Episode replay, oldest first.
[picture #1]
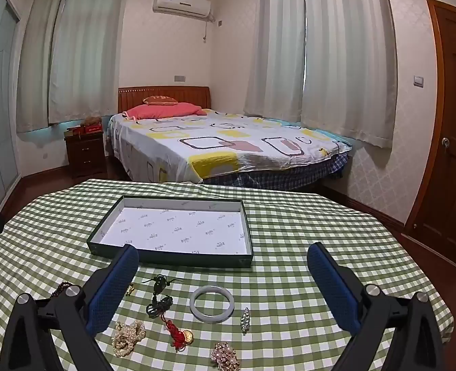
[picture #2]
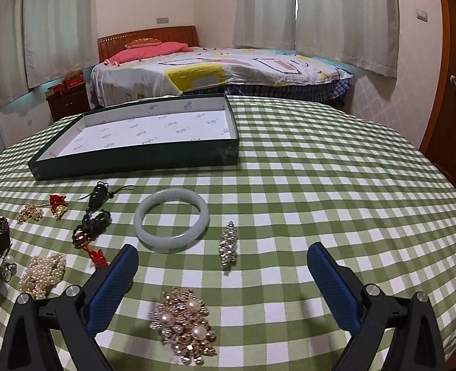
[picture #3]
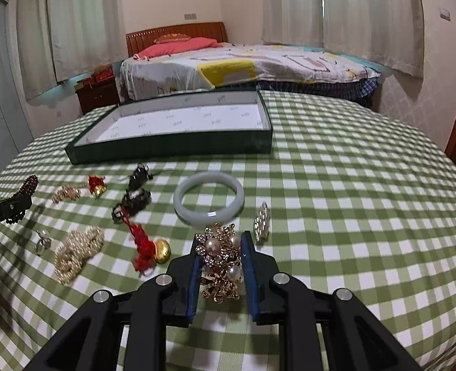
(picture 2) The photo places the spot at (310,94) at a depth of 1038 mm.
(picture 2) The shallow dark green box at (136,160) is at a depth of 233 mm.
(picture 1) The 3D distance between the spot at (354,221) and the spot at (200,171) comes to 557 mm.
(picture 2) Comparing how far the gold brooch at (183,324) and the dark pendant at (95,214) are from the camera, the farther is the dark pendant.
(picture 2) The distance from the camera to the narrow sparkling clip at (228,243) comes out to 155 mm.
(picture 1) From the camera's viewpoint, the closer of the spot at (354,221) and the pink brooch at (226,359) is the pink brooch at (226,359).
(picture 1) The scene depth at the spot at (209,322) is 256 mm.
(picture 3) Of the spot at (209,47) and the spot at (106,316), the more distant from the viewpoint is the spot at (209,47).
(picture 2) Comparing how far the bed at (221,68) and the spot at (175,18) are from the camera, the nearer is the bed at (221,68).
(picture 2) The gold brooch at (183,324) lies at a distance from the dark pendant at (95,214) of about 150 mm.
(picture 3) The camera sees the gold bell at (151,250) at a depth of 152 mm.
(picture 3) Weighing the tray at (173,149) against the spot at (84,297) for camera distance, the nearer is the spot at (84,297).
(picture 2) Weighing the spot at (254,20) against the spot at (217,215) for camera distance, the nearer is the spot at (217,215).
